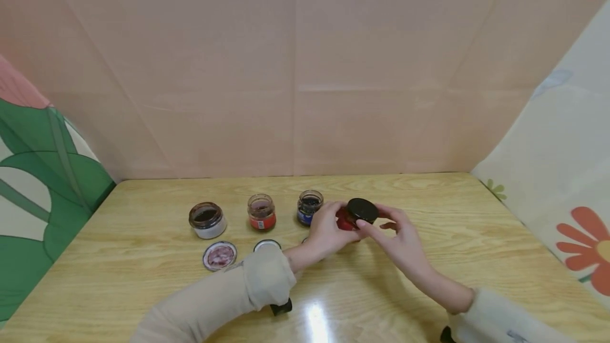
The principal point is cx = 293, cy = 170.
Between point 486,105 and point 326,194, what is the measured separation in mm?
417

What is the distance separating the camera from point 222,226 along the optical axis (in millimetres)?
491

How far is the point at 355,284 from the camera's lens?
41.4 cm

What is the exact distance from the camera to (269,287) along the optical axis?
0.300m

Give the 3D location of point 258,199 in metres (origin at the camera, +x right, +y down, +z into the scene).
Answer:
(-0.072, 0.066, 0.464)

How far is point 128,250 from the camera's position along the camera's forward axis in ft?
1.509

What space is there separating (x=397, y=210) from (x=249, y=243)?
29.6 cm

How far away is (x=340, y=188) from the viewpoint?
61.1cm

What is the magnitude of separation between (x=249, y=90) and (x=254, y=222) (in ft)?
0.956

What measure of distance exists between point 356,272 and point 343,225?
0.115 meters

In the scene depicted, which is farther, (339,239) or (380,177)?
(380,177)

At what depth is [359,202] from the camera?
0.412 meters

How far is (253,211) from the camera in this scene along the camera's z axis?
453 mm

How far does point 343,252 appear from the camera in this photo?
0.464 meters

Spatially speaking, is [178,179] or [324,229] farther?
[178,179]

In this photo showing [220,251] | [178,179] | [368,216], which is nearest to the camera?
[368,216]

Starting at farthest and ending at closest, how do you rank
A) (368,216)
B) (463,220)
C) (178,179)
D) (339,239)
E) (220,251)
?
(178,179) > (463,220) > (220,251) > (368,216) > (339,239)

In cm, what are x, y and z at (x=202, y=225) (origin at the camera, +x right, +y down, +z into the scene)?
(-18.4, 12.3, 45.8)

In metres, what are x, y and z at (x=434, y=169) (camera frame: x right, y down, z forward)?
(0.410, -0.004, 0.657)

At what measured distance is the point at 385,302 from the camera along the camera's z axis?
390 millimetres

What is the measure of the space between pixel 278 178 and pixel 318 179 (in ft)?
0.367

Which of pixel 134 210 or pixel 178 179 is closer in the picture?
pixel 134 210

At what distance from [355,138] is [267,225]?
0.304 m
